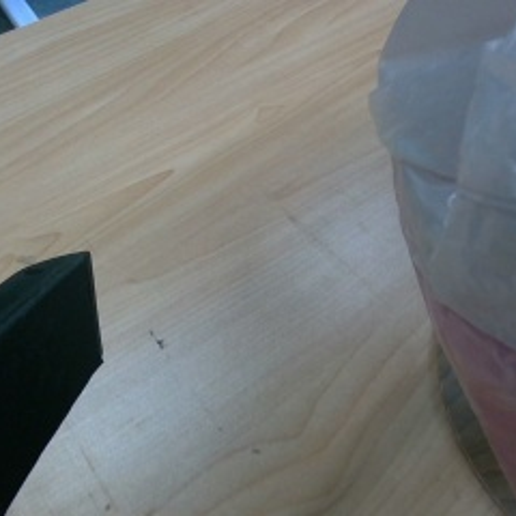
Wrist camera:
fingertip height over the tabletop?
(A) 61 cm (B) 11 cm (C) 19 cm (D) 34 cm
(B) 11 cm
